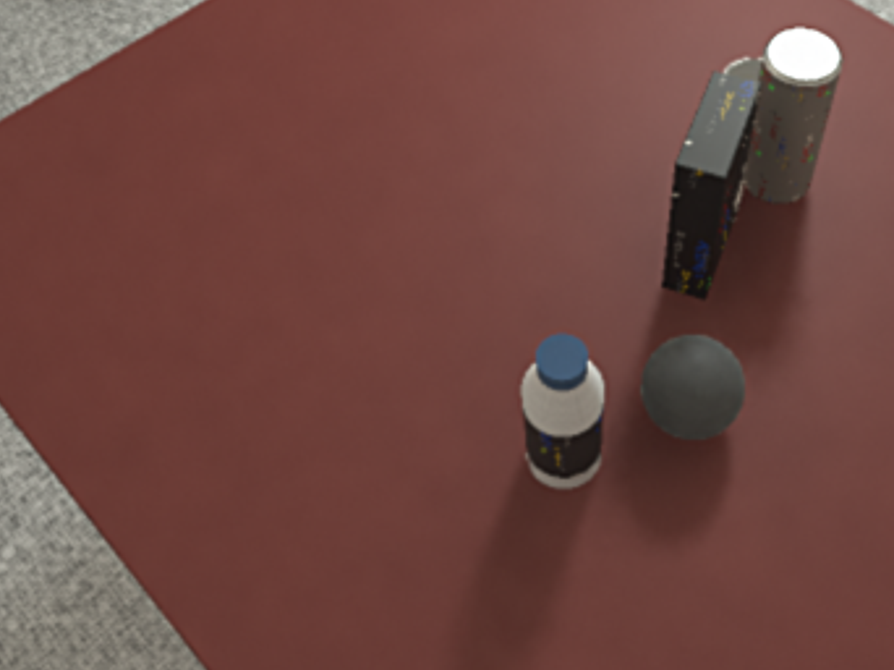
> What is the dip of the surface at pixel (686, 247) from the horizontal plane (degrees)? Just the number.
90
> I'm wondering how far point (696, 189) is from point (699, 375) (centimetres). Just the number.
11.6
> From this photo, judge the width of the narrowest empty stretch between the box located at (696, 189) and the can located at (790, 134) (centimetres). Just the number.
1.7
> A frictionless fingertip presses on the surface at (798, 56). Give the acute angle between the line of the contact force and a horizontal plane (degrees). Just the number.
90
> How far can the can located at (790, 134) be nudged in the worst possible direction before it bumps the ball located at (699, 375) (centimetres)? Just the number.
15.3
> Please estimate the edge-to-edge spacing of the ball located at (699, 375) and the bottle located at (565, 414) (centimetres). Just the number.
3.1
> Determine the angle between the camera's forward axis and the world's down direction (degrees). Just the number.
32
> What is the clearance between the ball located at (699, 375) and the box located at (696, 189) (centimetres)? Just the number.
5.6
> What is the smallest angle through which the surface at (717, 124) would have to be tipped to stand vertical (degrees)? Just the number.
90
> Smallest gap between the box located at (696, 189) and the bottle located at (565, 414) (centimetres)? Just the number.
12.2
